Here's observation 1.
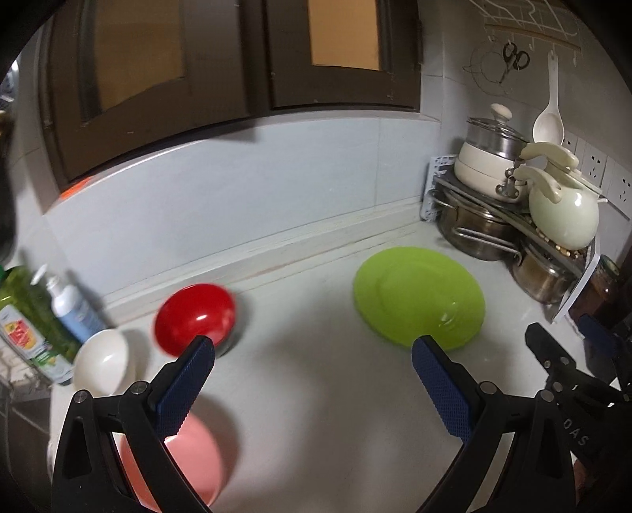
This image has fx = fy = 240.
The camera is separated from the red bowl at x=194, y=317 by 314 millimetres.
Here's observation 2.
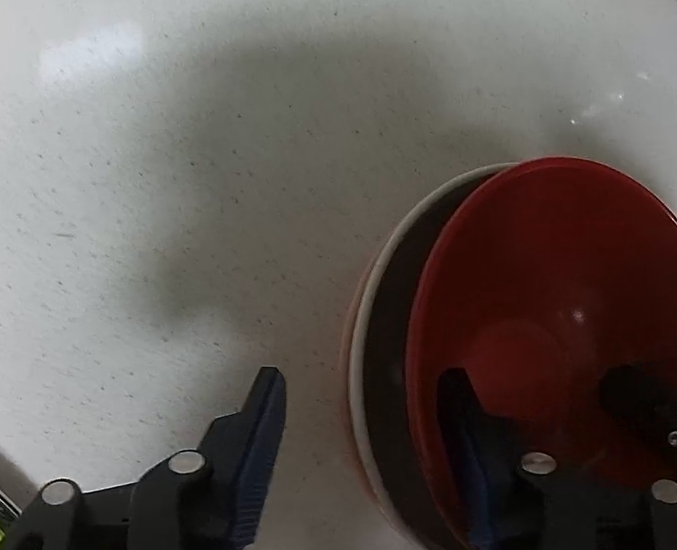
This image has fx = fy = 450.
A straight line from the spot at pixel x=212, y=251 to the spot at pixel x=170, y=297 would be 23 millimetres long.
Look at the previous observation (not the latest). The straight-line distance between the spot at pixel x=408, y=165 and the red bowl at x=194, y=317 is 477 millimetres.
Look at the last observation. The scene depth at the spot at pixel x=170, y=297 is 156 millimetres.
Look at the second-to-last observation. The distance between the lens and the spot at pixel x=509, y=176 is 297 millimetres.
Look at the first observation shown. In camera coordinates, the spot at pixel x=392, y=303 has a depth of 349 millimetres.
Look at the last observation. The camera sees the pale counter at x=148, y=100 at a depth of 168 millimetres.
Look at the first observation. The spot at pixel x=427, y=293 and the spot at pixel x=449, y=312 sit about 49 millimetres from each other.
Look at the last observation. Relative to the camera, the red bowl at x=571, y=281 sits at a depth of 141 millimetres.
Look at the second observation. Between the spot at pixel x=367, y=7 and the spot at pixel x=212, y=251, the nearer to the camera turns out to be the spot at pixel x=212, y=251.
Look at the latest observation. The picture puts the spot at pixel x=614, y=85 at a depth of 231 millimetres.
